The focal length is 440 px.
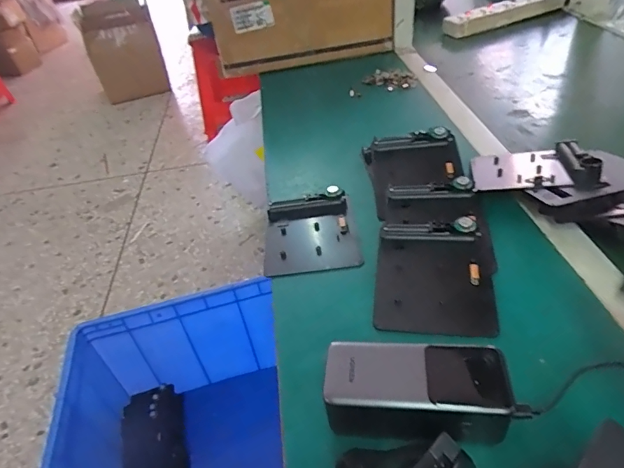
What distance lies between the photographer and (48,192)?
7.820 feet

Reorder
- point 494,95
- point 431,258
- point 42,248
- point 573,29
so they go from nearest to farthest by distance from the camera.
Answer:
point 431,258, point 494,95, point 573,29, point 42,248

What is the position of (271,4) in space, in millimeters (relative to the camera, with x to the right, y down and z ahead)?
(-81, -460, 873)

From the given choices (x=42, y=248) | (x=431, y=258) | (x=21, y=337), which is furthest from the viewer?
(x=42, y=248)

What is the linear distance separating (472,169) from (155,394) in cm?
98.4

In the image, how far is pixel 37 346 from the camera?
4.750 feet

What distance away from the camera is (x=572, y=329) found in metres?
0.380

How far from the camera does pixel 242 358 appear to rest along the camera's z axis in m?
1.211

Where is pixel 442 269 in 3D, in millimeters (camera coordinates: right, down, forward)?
(130, 36, 436)

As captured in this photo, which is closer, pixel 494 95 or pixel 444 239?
pixel 444 239

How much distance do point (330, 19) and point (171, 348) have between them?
862mm

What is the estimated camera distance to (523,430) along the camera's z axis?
32.2cm

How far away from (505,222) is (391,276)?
15.0 centimetres

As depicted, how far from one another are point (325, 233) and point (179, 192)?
1778mm

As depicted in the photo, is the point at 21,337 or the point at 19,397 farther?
the point at 21,337

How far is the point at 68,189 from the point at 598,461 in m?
2.613

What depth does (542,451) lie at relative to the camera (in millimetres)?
313

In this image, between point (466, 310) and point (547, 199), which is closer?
point (466, 310)

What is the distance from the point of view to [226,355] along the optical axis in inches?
46.66

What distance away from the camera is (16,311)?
5.287ft

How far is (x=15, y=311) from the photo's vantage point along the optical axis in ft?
5.285

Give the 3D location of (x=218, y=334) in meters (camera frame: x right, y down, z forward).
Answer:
(-0.242, 0.258, 1.125)

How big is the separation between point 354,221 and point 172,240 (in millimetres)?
1517
